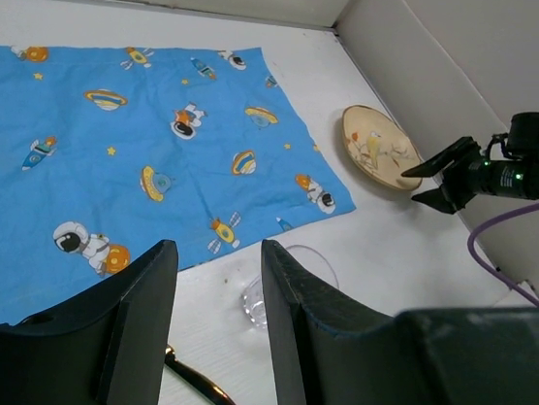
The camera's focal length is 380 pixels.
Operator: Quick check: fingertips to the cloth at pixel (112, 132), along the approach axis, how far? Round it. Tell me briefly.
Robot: Approx. 30 cm.
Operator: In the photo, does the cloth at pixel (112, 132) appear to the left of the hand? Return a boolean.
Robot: true
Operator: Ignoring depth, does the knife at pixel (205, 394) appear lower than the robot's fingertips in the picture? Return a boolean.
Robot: True.
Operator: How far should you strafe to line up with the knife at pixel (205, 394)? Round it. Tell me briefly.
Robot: 2 cm to the left or so.
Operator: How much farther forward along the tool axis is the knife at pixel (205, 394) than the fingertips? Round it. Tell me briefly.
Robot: Around 1 cm forward.
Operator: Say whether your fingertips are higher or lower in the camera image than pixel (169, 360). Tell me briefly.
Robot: The fingertips are higher in the camera image.
